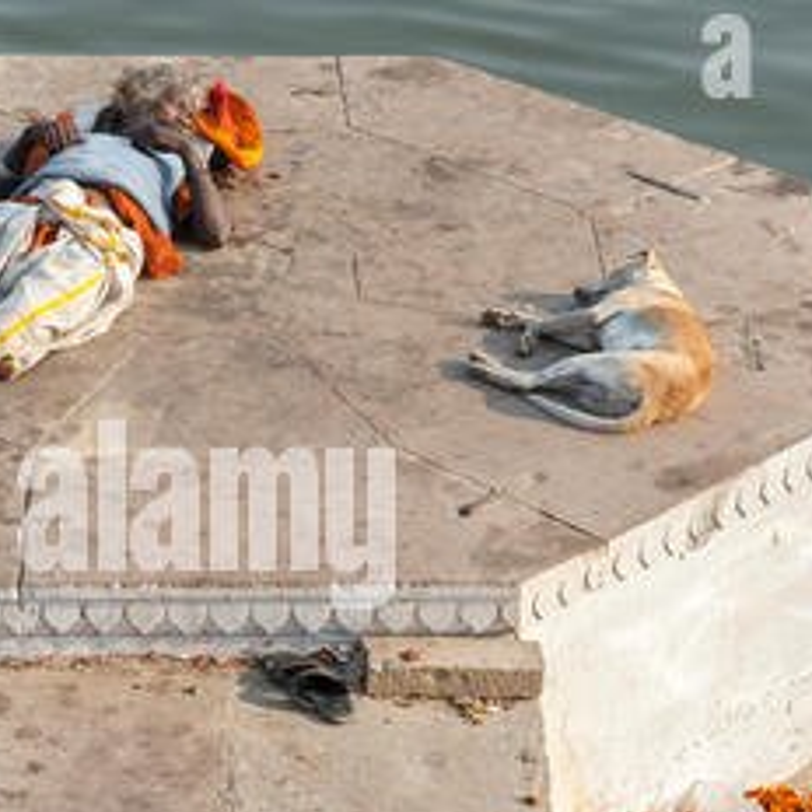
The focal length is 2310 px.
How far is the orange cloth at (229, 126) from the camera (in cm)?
732.4
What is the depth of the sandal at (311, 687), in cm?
555.5
